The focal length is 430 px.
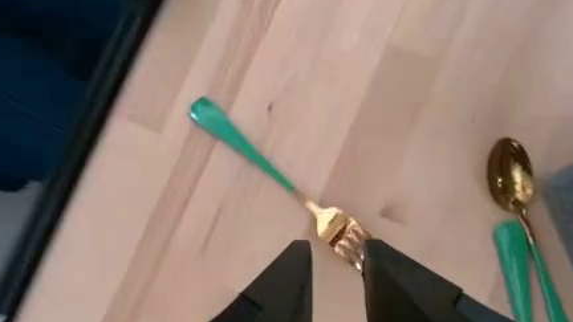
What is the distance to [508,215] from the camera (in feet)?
1.01

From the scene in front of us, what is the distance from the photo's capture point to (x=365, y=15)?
349 millimetres

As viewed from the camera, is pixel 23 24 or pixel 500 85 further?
pixel 23 24

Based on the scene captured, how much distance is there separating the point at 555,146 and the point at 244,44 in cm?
25.1

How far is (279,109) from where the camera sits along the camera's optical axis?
1.135 ft

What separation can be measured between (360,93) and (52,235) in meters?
0.28

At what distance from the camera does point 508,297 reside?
299 millimetres

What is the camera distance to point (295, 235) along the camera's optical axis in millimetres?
327

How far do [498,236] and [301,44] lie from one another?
0.690 feet

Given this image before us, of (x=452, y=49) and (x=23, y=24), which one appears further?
(x=23, y=24)

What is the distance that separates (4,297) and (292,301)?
1.209 ft

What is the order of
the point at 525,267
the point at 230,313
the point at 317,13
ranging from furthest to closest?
the point at 317,13 > the point at 525,267 > the point at 230,313

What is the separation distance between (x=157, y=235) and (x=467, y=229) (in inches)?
9.40

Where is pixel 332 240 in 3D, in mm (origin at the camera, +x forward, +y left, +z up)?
(322, -35, -60)

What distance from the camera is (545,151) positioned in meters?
0.31

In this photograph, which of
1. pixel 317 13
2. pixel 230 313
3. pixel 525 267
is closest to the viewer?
pixel 230 313

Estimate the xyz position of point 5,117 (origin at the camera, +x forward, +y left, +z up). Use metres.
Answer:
(0.383, 0.245, 0.038)

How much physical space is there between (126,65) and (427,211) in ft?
0.89

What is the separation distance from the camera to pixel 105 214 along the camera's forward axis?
351 millimetres

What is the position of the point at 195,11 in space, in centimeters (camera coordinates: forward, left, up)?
(37.0, 7.6, 12.5)

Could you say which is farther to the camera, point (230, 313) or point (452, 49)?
point (452, 49)

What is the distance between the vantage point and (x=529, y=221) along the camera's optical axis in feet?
1.00

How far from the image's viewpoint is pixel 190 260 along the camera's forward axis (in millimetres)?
335
